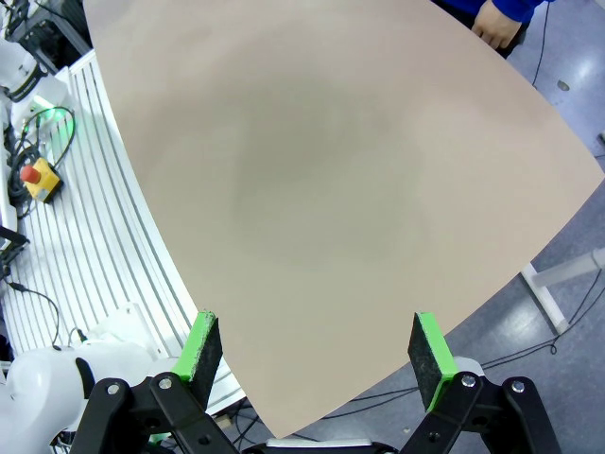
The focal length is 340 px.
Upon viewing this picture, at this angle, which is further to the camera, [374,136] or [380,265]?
[374,136]

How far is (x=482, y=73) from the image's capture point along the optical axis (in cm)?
44.0

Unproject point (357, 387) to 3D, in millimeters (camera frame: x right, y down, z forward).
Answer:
(60, 169, 350)

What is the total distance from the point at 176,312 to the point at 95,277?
0.210 m

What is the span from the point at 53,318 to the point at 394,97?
77.7 centimetres

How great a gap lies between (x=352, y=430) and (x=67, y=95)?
147.3cm

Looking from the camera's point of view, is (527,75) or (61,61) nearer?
(527,75)

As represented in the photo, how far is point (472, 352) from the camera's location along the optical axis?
112.5 cm

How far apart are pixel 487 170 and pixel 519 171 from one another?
5.1cm

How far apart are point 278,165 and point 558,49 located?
7.134 ft

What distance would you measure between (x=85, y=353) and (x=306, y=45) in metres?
0.575

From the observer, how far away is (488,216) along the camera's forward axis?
0.383 meters

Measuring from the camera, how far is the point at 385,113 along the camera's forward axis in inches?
17.26

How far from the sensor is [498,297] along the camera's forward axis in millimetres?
1166

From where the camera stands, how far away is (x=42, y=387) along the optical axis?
28.8 centimetres

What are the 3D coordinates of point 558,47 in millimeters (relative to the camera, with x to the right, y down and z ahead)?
(1585, -1167, 1456)

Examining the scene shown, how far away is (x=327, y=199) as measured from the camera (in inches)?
16.31

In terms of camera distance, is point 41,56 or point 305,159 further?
point 41,56

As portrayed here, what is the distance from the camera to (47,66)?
5.109 feet

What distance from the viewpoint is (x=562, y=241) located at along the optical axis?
1.186 metres

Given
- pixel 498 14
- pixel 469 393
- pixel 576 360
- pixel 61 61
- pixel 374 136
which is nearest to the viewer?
pixel 469 393

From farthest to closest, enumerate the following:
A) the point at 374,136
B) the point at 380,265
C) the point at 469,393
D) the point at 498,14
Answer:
the point at 498,14 > the point at 374,136 > the point at 380,265 > the point at 469,393

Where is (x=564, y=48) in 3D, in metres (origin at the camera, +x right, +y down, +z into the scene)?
(1.645, -1.174, 1.450)
